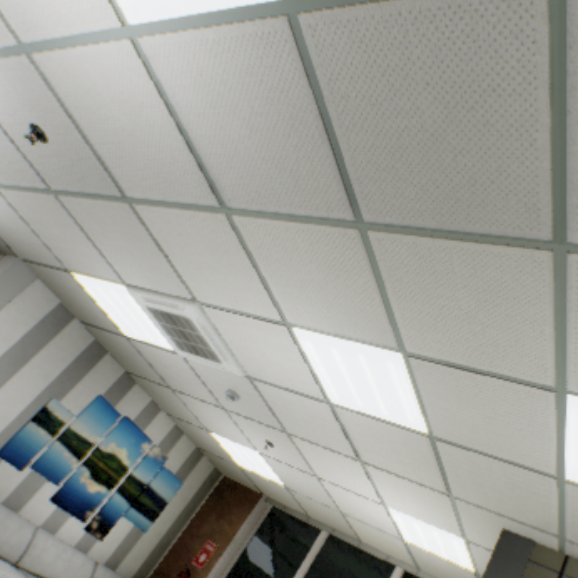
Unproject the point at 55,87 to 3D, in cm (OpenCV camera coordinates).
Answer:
(-135, -115, 363)

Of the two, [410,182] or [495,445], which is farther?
[495,445]

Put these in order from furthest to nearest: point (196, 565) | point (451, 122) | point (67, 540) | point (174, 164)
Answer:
point (196, 565)
point (67, 540)
point (174, 164)
point (451, 122)

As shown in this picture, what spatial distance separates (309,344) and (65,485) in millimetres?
4998

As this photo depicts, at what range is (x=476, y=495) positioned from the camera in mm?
4211

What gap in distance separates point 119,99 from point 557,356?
277 cm

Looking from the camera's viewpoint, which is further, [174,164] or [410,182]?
[174,164]

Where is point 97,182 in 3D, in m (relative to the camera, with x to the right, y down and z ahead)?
(-1.32, -0.71, 4.20)

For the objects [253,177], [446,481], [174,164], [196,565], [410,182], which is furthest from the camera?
[196,565]

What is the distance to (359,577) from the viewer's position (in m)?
7.31

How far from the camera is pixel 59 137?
406cm

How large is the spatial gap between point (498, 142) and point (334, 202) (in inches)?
37.9

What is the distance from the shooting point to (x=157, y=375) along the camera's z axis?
7011 mm

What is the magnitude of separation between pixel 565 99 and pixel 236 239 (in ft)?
7.33

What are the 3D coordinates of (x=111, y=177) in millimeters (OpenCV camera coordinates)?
(-1185, -721, 4042)

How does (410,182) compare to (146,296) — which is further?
(146,296)

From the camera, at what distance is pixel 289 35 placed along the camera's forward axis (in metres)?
2.32

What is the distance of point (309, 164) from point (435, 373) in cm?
153

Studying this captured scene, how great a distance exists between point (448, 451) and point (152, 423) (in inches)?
214

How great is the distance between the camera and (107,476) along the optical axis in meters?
7.72

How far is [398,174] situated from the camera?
96.1 inches

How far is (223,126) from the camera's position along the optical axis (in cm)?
294

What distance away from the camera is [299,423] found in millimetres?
5384
